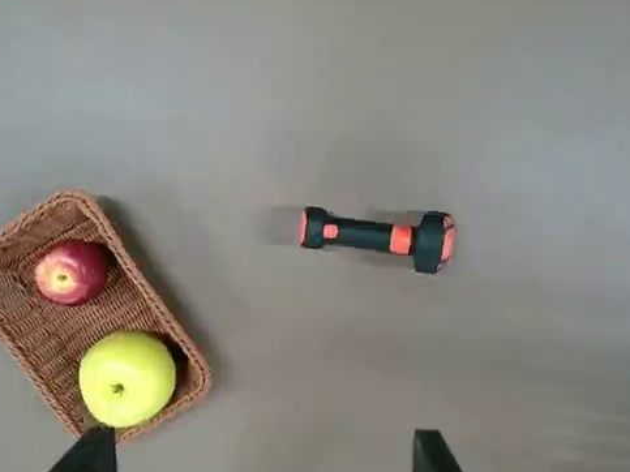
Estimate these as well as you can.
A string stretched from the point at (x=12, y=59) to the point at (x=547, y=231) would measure 69.9 centimetres.
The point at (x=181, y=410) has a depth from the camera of 60.9 centimetres.
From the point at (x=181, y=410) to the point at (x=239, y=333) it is 12.0 centimetres.
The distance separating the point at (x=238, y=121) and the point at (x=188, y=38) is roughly 11.4 centimetres.
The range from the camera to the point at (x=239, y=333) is 65.6 centimetres.
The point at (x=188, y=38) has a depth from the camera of 61.9 centimetres.
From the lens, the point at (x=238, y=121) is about 63.1 centimetres away.
